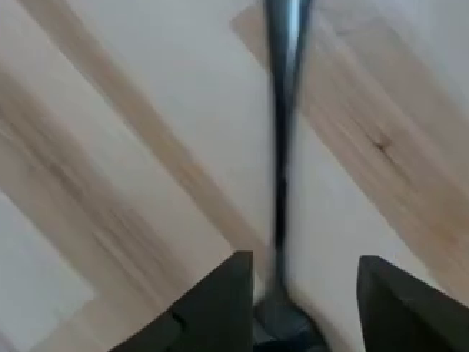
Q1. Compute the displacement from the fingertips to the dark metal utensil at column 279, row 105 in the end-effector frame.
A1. Relative to the gripper's fingertips, the dark metal utensil at column 279, row 105 is positioned 6 mm to the left, 31 mm up and 48 mm forward.

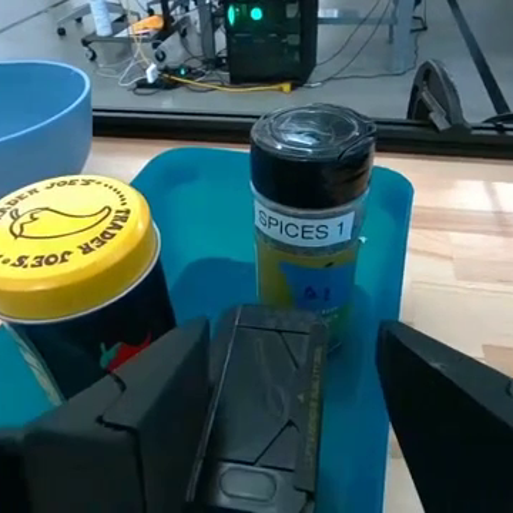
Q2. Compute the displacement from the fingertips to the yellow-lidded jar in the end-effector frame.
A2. Relative to the gripper's fingertips, the yellow-lidded jar is positioned 54 mm to the left, 15 mm up and 4 mm forward.

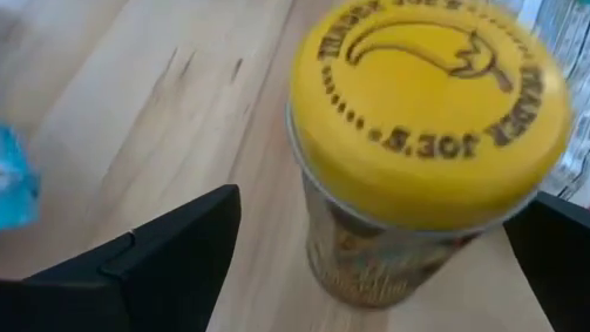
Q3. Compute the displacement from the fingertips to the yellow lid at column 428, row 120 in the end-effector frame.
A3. Relative to the gripper's fingertips, the yellow lid at column 428, row 120 is positioned 3 mm to the right, 38 mm up and 42 mm back.

